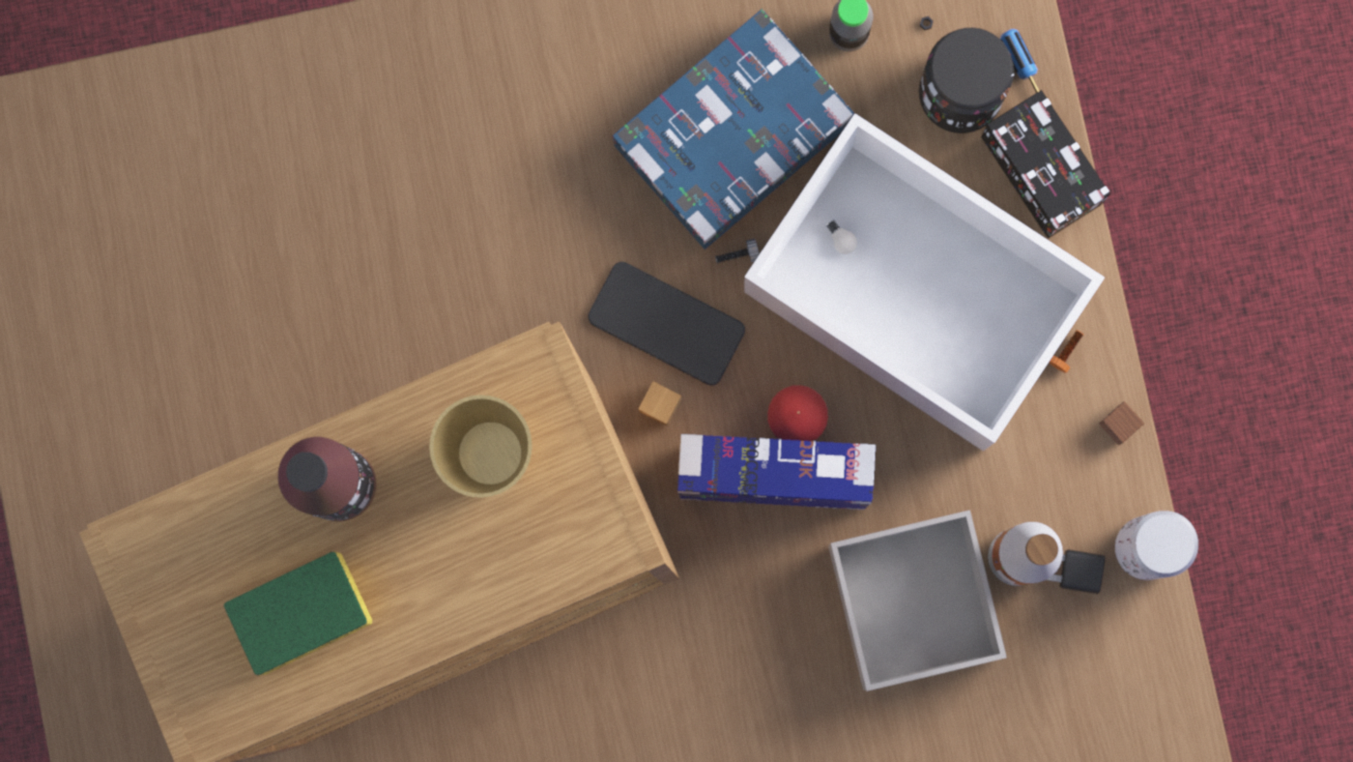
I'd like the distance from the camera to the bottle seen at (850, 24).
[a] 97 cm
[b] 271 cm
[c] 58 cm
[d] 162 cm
b
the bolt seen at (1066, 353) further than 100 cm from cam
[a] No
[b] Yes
b
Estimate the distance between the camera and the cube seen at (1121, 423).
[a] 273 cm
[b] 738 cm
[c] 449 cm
a
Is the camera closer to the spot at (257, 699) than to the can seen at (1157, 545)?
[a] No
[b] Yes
b
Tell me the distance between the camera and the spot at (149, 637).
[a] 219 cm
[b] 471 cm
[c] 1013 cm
a
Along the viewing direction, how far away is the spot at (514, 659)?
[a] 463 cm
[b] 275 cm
b
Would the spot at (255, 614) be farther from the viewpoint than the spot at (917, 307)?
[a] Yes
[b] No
b
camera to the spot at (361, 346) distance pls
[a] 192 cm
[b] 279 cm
b
